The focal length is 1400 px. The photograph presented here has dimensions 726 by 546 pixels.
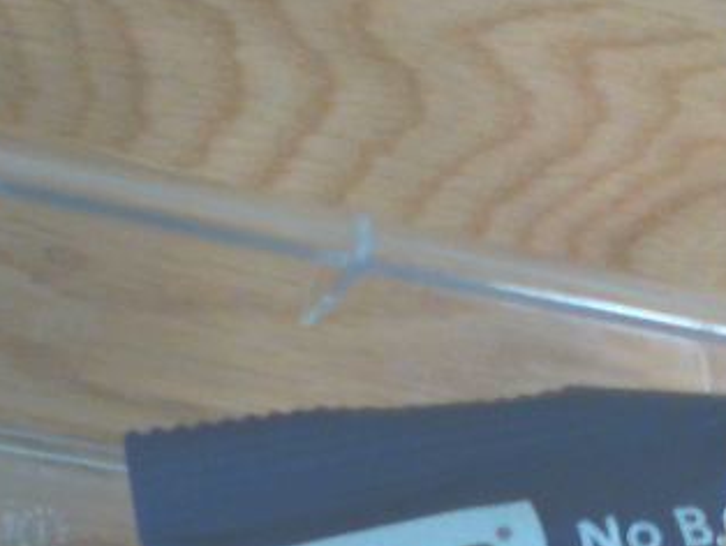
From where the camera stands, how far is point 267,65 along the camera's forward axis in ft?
0.733

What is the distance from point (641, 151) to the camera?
9.64 inches

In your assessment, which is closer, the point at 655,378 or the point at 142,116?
the point at 142,116

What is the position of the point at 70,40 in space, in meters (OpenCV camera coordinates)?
(-0.044, -0.035, 0.213)

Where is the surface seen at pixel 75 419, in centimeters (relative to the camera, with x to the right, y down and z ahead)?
(-4.2, 2.1, 20.0)

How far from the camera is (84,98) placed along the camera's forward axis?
0.212 meters

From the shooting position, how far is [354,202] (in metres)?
0.224

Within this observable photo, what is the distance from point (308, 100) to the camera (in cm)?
22.5

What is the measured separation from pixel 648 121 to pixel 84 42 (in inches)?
3.82

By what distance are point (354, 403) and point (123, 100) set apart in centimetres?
5.9

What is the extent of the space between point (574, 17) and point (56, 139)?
9.2cm

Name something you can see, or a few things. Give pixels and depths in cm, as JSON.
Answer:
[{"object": "container wall", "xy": [193, 220], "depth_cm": 21.3}]

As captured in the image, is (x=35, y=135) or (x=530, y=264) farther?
(x=530, y=264)

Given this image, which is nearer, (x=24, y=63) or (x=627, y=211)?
(x=24, y=63)

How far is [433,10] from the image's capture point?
9.31 inches

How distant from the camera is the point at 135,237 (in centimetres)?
21.0

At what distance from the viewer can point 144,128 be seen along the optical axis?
0.214m

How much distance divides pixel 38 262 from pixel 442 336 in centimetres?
6.5
